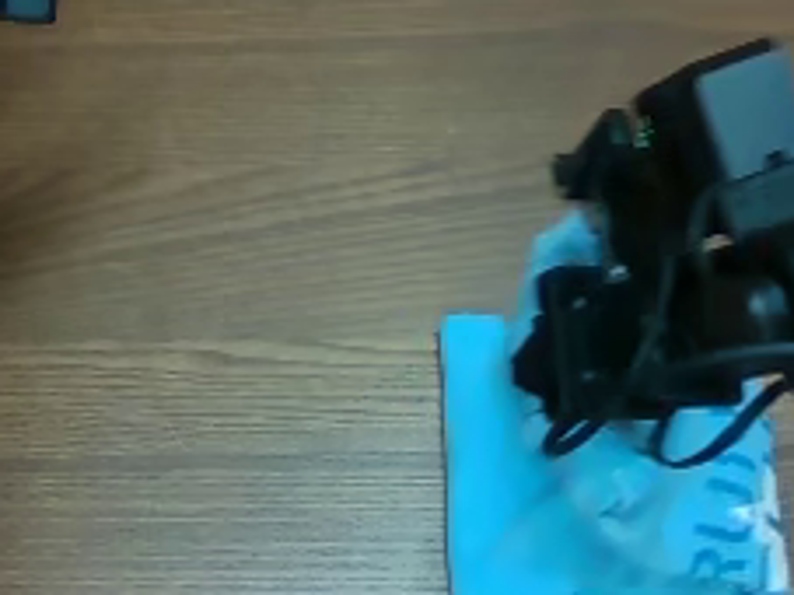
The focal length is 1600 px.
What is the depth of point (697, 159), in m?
0.623
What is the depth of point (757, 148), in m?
0.601
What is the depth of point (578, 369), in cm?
69.2
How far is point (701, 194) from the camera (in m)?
0.625
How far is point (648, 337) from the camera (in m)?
0.674
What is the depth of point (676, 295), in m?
0.666
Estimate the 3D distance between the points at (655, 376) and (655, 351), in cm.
1.4
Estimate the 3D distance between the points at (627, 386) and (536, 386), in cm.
8.3
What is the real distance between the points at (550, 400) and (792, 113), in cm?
17.0
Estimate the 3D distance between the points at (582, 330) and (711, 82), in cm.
13.6
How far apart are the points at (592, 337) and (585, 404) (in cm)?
3.0
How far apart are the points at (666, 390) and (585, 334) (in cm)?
4.2
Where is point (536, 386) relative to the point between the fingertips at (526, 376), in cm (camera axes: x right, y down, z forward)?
0.3, 0.5, -2.1
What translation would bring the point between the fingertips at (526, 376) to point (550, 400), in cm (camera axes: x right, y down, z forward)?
0.0, 1.1, -9.2
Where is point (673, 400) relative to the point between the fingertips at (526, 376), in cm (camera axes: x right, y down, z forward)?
5.5, 1.1, -8.6
